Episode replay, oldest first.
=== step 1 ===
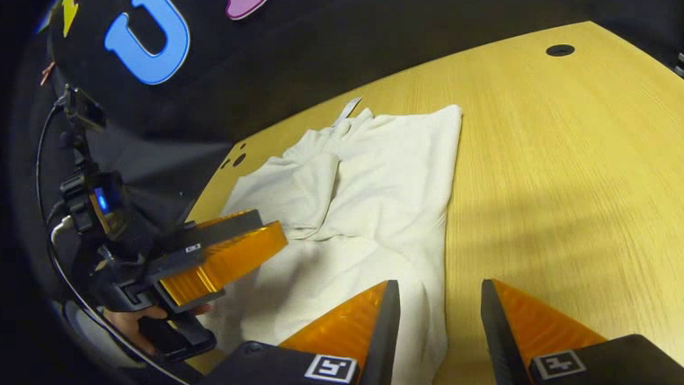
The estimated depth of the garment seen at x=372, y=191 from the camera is 35 cm.
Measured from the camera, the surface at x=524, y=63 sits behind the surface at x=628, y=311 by 27 cm.
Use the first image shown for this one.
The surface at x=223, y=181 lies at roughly 81 cm from the camera.
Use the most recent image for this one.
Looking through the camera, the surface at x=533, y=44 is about 41 cm away.
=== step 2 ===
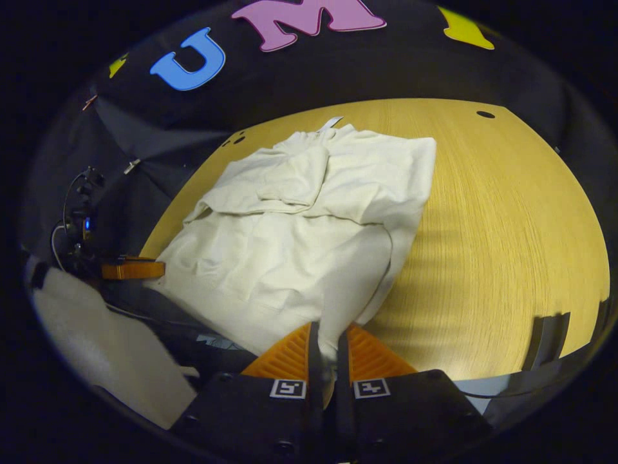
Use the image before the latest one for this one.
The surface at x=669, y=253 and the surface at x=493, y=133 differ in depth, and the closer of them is the surface at x=669, y=253.
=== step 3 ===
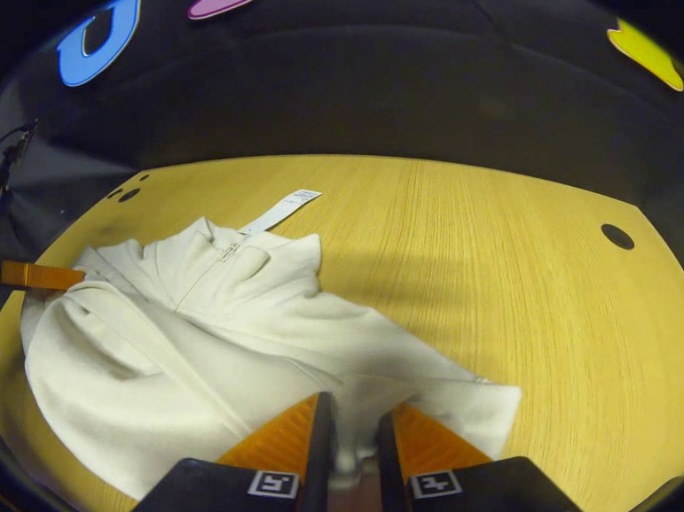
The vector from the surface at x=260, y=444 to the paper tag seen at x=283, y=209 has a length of 30 cm.
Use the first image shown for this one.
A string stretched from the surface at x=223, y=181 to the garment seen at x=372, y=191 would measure 61 cm.
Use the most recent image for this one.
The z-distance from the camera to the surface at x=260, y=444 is 8 cm.
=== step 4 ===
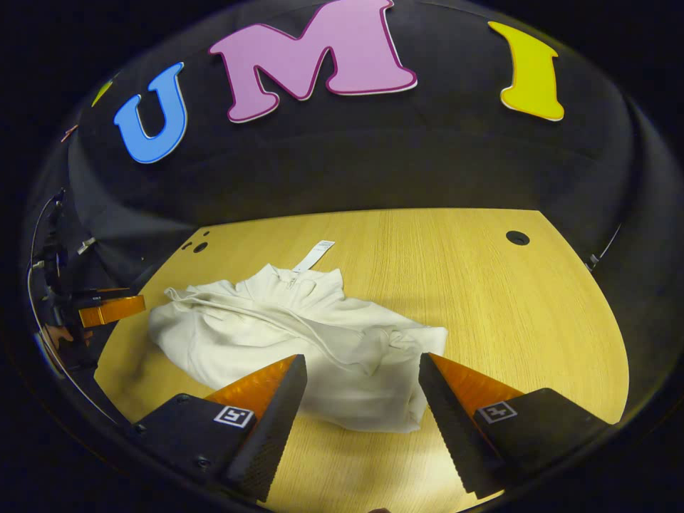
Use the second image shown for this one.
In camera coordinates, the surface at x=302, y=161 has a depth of 34 cm.
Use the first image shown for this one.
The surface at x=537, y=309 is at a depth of 9 cm.
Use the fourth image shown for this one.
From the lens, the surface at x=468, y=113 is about 32 cm away.
